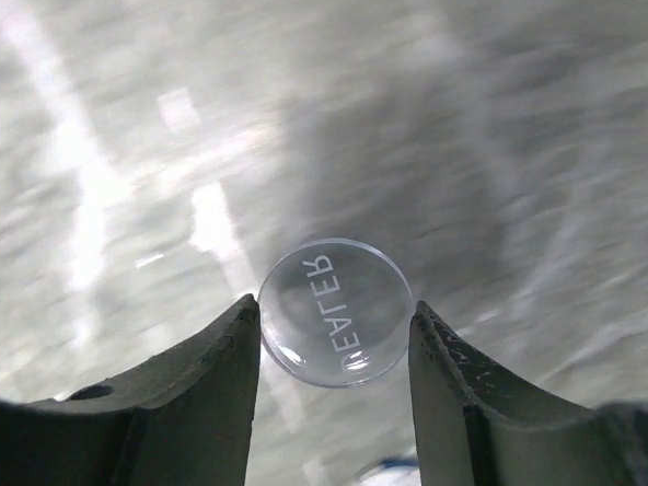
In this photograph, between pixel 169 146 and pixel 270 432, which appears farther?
pixel 270 432

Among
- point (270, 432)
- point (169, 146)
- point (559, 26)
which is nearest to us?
point (559, 26)

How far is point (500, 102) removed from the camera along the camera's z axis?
0.437ft

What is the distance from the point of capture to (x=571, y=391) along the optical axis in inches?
6.45

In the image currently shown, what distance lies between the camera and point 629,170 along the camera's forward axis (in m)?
0.135

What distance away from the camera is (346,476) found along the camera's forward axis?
7.45 inches

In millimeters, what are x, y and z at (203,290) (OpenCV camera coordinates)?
(-41, 16, 166)

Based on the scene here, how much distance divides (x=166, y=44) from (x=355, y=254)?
8.2 cm

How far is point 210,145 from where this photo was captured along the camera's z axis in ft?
0.485

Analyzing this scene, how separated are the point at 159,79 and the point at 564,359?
161mm

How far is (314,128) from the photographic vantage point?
142 mm

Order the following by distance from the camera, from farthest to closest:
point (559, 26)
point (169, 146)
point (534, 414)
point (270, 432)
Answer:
1. point (270, 432)
2. point (169, 146)
3. point (559, 26)
4. point (534, 414)

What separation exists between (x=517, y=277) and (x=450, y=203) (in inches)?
1.35

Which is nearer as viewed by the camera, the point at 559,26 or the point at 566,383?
the point at 559,26

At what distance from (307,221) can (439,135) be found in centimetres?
4.9

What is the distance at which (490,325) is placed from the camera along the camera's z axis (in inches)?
6.23

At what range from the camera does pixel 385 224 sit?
0.150 m

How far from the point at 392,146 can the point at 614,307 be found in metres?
0.092

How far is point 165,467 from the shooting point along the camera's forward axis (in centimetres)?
6.9

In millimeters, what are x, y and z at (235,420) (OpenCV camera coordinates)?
(-20, 40, 106)

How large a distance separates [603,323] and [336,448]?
11.0 centimetres

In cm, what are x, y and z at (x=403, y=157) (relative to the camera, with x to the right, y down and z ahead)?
(2.4, -2.6, 14.2)
